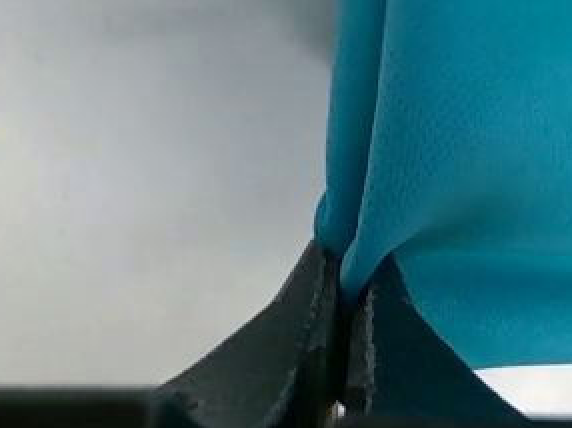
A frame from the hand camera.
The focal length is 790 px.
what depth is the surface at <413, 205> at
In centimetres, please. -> ~16.6 centimetres
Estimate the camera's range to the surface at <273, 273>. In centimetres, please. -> ~26.9 centimetres
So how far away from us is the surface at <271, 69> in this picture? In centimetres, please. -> ~21.9 centimetres
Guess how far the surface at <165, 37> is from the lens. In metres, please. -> ~0.204 metres
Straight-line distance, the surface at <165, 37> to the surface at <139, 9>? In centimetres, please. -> ~1.0 centimetres
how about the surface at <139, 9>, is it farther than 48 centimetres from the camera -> no
